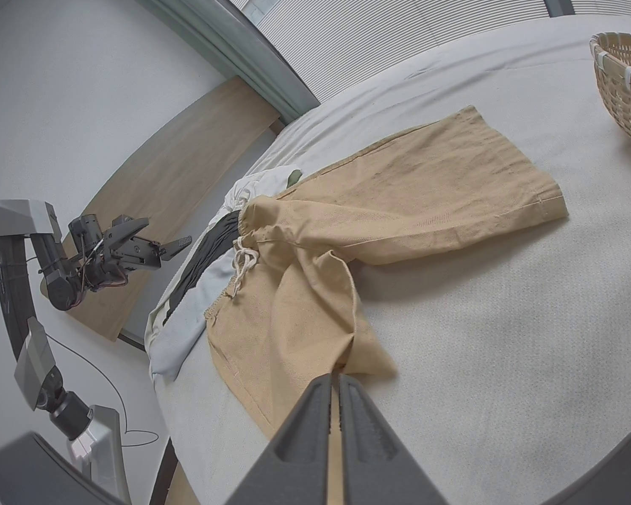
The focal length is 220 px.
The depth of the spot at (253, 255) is 369 millimetres.
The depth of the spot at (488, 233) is 129 millimetres.
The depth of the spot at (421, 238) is 147 millimetres.
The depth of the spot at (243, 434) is 182 millimetres.
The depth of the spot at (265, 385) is 204 millimetres.
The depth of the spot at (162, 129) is 867 millimetres.
